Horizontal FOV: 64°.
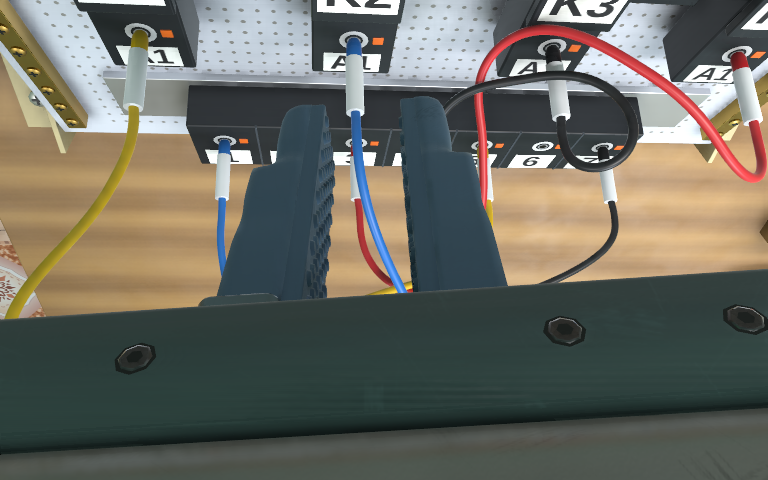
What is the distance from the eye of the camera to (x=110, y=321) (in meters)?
0.08

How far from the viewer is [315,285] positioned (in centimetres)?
11.3

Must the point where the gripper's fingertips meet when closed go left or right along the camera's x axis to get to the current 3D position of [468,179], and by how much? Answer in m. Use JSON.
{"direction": "right", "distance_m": 0.021}

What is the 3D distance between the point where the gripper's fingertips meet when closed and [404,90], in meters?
0.15

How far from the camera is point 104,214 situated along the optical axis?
0.41m

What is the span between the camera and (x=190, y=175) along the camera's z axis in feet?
1.30

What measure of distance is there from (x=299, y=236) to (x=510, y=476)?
2.56 inches

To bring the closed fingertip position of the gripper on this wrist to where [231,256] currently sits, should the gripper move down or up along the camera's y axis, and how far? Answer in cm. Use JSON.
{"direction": "down", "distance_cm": 3.0}

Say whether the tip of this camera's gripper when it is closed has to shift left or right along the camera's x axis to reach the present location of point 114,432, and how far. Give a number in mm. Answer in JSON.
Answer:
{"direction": "left", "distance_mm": 24}

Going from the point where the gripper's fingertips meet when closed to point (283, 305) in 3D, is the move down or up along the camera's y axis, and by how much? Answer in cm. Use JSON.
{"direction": "down", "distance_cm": 3.5}

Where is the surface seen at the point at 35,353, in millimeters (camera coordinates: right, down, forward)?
(-42, 14, 75)

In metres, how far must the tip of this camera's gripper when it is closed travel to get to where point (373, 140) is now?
0.15

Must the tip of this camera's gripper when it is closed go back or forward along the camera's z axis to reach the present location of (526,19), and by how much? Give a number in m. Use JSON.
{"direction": "forward", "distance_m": 0.059}

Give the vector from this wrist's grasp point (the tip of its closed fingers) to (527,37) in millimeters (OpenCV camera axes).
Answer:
(58, -48, 70)

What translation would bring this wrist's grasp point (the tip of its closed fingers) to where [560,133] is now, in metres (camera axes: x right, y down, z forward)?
(0.069, -0.012, 0.064)

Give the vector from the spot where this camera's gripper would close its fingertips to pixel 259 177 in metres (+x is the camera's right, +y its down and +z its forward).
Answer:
(-0.021, 0.014, -0.034)

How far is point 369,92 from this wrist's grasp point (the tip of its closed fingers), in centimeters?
14.8

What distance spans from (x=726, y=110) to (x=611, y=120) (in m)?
0.08

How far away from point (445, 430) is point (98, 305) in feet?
1.54

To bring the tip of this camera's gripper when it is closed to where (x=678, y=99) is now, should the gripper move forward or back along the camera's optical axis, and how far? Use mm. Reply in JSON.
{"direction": "forward", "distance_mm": 40}
